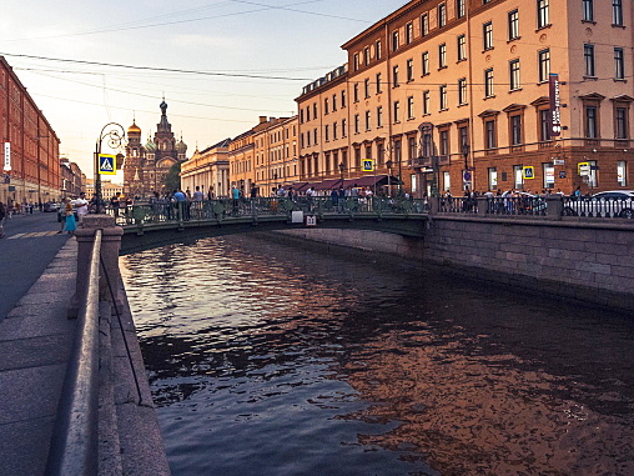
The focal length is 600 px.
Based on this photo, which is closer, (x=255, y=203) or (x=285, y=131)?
(x=255, y=203)

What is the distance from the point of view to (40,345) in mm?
6940

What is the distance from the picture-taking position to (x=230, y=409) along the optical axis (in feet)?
32.3

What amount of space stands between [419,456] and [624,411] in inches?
152

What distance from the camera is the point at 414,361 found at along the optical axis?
12.7m

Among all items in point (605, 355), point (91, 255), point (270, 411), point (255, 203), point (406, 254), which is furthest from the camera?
point (406, 254)

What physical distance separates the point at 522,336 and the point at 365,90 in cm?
4457

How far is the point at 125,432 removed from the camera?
177 inches

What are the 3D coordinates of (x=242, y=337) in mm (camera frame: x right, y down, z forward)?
(-1812, 2424, 14931)

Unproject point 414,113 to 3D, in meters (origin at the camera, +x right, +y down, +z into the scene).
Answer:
(7.79, -9.95, 47.44)

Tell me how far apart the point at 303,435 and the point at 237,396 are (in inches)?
84.4

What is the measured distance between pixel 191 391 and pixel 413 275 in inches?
688

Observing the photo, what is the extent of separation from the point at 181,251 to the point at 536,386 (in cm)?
3253

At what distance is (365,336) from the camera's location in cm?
1522

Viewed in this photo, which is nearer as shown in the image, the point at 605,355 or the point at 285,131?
the point at 605,355

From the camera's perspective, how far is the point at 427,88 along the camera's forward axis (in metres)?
45.7

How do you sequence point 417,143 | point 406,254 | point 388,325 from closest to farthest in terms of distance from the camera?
point 388,325 < point 406,254 < point 417,143

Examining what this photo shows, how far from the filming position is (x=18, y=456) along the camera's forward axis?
12.8 feet

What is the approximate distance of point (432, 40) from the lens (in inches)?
1784

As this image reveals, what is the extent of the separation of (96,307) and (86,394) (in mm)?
2693

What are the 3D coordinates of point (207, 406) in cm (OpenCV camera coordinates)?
(-179, 275, 1006)

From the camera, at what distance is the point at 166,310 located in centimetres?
1842

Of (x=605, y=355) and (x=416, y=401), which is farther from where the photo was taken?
(x=605, y=355)
